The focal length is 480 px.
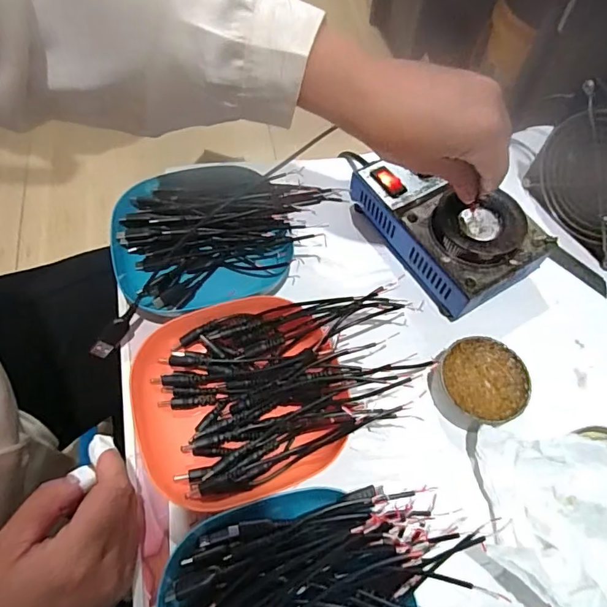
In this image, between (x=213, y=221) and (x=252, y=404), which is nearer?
(x=252, y=404)

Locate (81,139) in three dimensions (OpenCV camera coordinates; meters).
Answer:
(-0.521, -0.385, 1.125)

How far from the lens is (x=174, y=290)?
0.384 m

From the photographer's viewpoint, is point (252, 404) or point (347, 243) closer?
point (252, 404)

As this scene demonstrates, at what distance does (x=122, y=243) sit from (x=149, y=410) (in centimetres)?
14.0

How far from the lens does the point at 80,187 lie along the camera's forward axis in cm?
109.9

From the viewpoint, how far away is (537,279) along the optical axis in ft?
1.345

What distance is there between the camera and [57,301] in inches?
18.06

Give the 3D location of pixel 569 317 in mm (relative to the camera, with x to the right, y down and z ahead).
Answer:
(221, 11, 397)

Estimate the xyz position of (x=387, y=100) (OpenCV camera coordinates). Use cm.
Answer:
(4.9, -12.0, 28.2)

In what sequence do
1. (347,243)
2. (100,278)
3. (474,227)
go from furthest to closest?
(100,278)
(347,243)
(474,227)

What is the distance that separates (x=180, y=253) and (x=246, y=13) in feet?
0.620

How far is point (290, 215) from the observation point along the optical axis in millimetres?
393

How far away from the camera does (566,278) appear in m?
0.413

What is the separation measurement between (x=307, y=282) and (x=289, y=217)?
0.185 ft

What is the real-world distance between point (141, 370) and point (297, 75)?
8.86 inches

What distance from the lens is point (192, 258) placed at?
39.7 centimetres

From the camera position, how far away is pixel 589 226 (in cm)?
41.3

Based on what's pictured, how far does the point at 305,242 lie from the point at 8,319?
28.8cm

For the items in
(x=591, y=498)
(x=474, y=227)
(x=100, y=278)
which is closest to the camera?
(x=591, y=498)

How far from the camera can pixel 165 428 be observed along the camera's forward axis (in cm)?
33.8

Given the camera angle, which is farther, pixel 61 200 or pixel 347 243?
pixel 61 200

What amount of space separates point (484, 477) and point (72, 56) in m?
0.372
